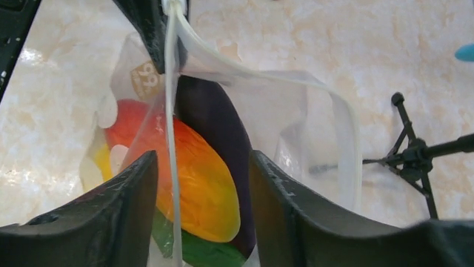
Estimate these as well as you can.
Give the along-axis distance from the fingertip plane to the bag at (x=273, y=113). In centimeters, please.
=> 19.0cm.
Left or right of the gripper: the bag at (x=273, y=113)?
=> Right.
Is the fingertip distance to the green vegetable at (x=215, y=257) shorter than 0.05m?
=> No.
